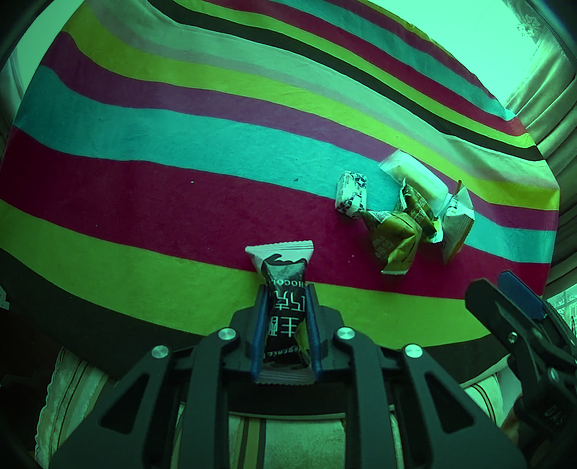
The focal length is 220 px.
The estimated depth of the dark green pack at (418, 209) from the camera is 16.2 centimeters.
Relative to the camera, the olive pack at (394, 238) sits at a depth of 13.8 centimeters.
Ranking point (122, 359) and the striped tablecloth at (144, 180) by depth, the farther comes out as the striped tablecloth at (144, 180).
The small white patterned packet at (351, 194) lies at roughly 16.1 centimeters from the camera.
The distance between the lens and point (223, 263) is 13.3 centimeters.
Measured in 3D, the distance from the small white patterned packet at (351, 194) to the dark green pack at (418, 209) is 6.2 centimeters.
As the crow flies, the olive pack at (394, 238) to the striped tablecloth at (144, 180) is 18.6 centimeters.
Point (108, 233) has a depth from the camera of 11.8 centimeters.
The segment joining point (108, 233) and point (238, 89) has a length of 18.9 centimeters.
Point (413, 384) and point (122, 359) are 14.9 centimeters apart.
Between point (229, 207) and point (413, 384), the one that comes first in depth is point (413, 384).
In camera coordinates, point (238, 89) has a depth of 19.7 centimeters.
